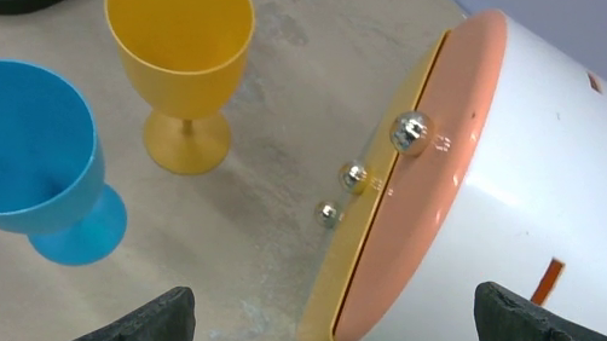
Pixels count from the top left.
Query: How far does the hand need to go straight ahead to be even with the yellow cup at (x=178, y=10), in mm?
Result: 232 millimetres.
Query: You're trying to reach the yellow cup at (x=178, y=10). Move left or right?
Result: Left.
Query: State the distance between the gripper fingertips and the blue cup at (x=19, y=149). I need it in mm.
Result: 252 millimetres.
